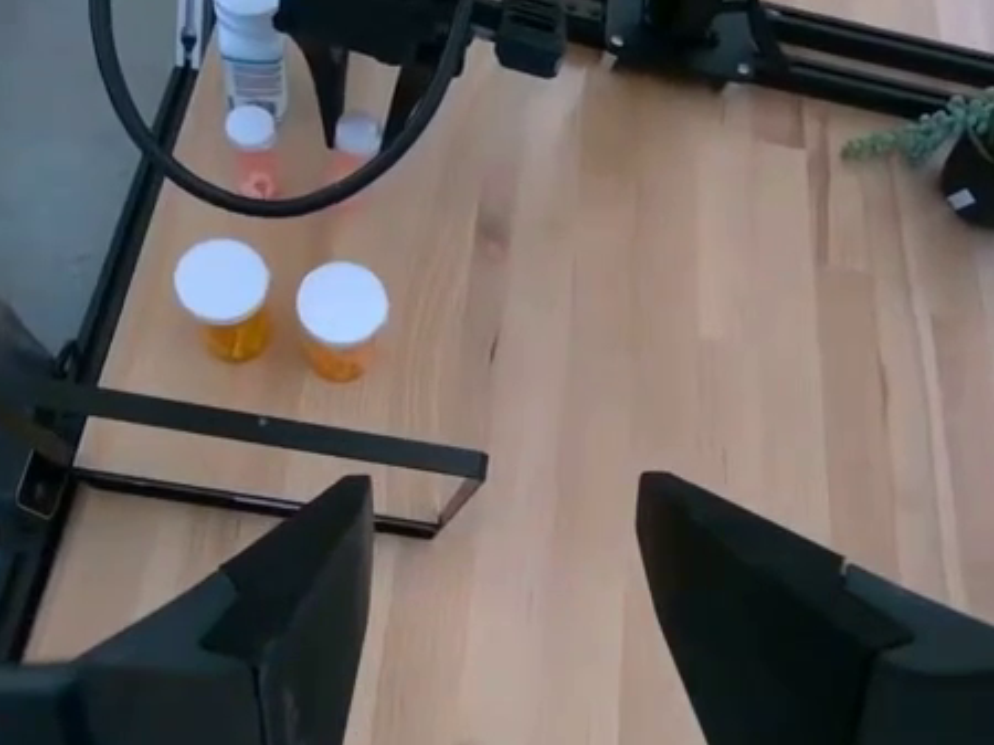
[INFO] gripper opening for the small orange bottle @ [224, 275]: 4.0 cm
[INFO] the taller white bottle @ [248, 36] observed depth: 40.0 cm
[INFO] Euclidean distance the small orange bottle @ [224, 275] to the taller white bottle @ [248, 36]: 15.0 cm
